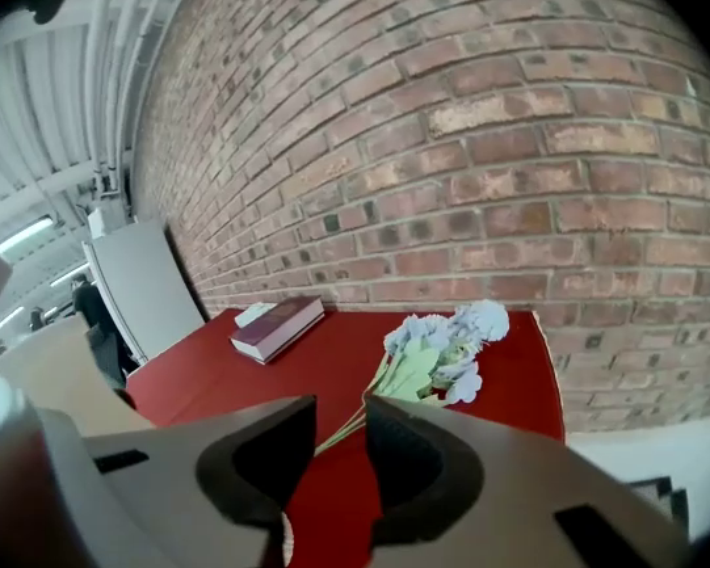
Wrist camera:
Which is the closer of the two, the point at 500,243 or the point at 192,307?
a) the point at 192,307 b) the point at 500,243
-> b
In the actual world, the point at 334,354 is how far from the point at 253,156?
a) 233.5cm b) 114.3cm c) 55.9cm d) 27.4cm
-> c
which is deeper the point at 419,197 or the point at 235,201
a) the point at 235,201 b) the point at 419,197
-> a
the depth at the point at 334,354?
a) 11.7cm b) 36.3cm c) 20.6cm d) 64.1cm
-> b
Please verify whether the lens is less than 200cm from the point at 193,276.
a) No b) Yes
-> b
